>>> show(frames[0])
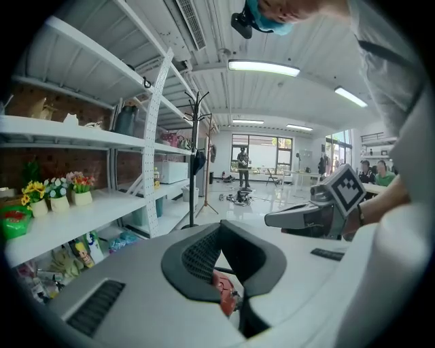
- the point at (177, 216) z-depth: 122 cm
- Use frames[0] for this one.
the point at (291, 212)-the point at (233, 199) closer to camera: The point at (291, 212)
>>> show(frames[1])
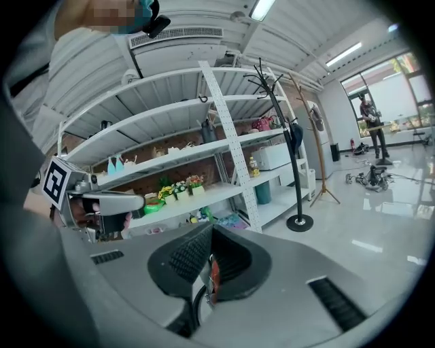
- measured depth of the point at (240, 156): 86 cm
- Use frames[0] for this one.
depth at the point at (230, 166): 494 cm
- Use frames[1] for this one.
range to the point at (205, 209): 117 cm
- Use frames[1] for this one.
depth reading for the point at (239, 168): 86 cm
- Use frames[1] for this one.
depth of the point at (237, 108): 114 cm
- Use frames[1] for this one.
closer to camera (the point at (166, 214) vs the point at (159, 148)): The point at (166, 214)
